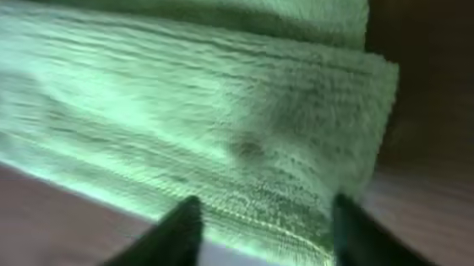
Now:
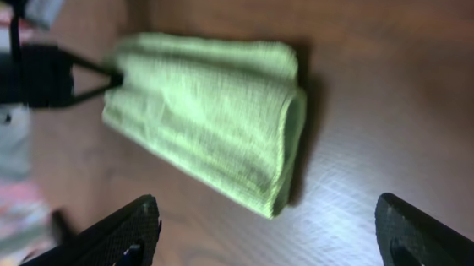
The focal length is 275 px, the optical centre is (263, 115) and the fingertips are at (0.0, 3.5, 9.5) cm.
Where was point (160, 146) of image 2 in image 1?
[53, 170]
